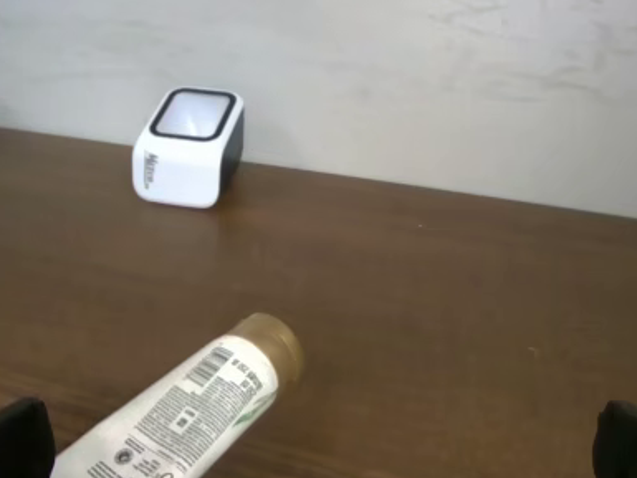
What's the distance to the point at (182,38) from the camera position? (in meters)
Somewhere near 0.601 meters.

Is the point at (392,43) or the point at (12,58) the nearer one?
The point at (392,43) is closest.

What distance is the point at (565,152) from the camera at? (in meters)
Depth: 0.576 meters.

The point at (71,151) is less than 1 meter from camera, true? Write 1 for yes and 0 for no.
1

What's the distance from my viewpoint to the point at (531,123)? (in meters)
Its depth is about 0.569 meters.

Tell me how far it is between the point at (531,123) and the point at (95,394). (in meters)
Estimated: 0.488 meters.

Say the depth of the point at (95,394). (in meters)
About 0.322 meters from the camera.

